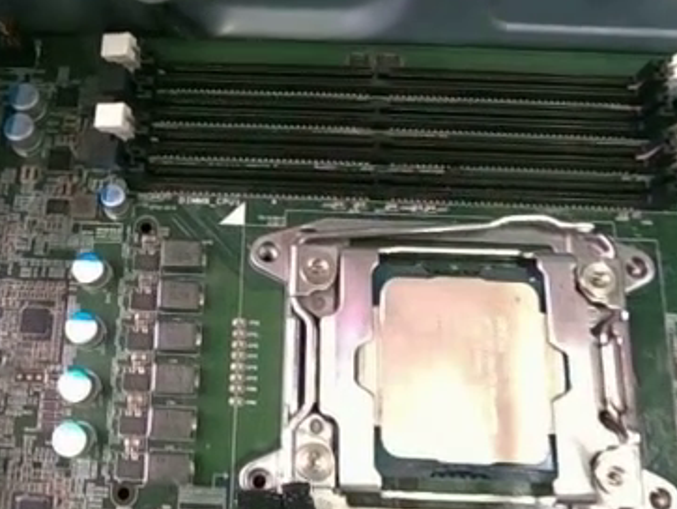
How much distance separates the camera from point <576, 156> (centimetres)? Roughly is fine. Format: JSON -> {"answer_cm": 21}
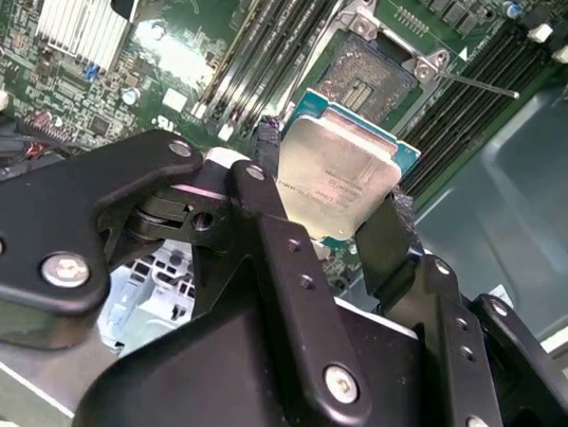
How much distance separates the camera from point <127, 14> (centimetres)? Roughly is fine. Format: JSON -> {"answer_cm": 18}
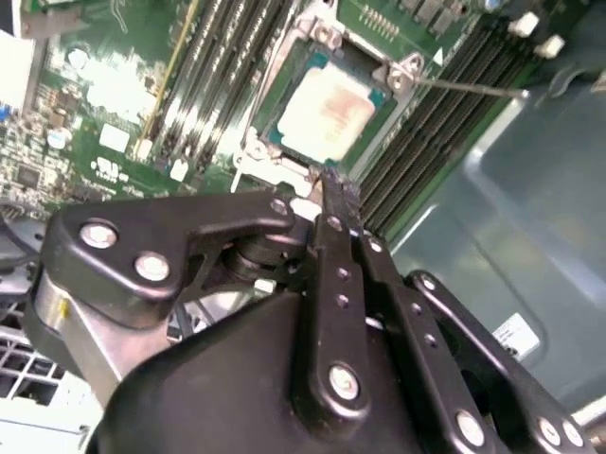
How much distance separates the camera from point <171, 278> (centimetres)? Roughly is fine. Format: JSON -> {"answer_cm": 7}
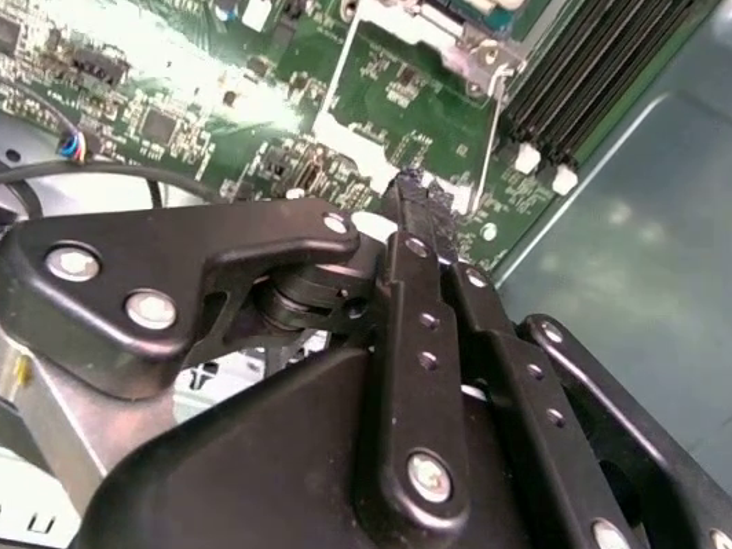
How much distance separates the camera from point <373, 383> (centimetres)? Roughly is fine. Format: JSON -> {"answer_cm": 8}
